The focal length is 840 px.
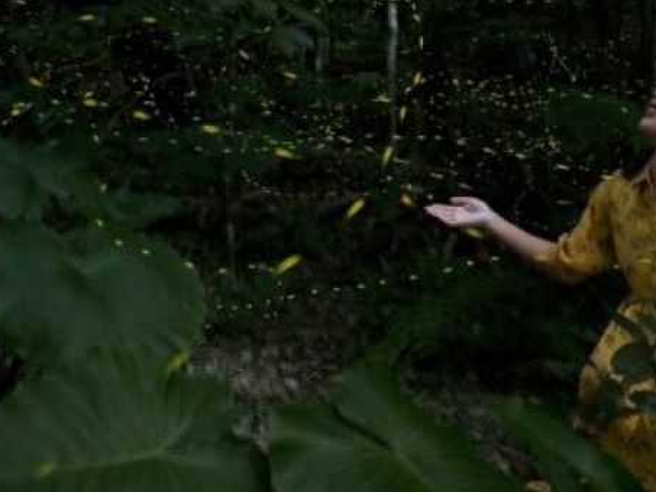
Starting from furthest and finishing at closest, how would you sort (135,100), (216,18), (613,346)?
(135,100) > (216,18) > (613,346)

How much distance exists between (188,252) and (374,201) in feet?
2.93

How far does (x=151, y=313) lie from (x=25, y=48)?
234cm

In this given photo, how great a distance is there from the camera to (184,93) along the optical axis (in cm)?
399

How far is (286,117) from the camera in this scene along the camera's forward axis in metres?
4.13

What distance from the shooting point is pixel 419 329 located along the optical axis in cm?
326

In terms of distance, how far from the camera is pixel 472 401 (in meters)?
3.28

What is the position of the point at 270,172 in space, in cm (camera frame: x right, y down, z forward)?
(-29, -37, 422)

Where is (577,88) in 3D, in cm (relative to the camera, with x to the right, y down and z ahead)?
(123, -77, 405)

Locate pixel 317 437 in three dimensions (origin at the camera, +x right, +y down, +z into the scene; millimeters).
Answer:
(-15, 309, 1380)

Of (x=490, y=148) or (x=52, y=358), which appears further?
(x=490, y=148)

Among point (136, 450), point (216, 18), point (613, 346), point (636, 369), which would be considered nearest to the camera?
point (136, 450)

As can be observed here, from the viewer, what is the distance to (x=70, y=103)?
3.48 metres

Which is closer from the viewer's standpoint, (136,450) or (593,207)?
(136,450)

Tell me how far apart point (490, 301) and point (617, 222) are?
1041 mm

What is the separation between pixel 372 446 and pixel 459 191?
2.75 meters

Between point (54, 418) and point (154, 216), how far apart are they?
106cm

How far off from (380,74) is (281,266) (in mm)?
1711

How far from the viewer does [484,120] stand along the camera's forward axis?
13.8 ft

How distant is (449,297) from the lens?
11.1 feet

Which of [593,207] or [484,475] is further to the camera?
[593,207]

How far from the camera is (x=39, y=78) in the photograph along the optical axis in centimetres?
369

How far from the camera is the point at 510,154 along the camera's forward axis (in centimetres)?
397
